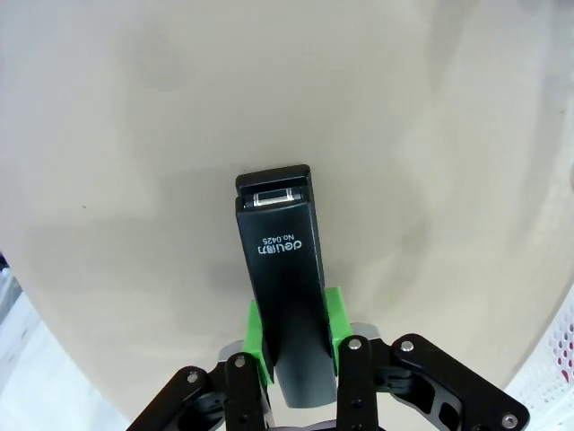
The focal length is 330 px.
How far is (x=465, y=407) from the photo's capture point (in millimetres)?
71

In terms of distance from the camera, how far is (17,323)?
3.343 ft

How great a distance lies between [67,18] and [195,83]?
69 millimetres

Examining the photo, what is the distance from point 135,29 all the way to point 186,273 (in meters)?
0.125

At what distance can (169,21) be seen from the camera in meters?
0.105

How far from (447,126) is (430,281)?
0.096 metres

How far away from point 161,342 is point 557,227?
0.940ft

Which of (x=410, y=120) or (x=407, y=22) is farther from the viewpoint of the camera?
(x=410, y=120)

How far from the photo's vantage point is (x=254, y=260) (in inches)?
4.55

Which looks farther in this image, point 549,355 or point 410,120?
point 549,355

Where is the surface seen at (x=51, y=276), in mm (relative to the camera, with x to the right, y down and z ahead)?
(-155, 36, 171)

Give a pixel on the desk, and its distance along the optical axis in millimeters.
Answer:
(134, 135), 129 millimeters

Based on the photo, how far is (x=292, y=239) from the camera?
0.113 m

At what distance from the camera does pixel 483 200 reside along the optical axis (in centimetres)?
15.4

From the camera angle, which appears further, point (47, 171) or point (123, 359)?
point (123, 359)

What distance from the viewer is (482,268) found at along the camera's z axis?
18.2 centimetres

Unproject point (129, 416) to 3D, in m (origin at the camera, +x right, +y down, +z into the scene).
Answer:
(-0.174, 0.215, 0.283)

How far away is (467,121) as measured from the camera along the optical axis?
13.1cm

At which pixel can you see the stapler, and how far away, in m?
(276, 269), 0.117 m
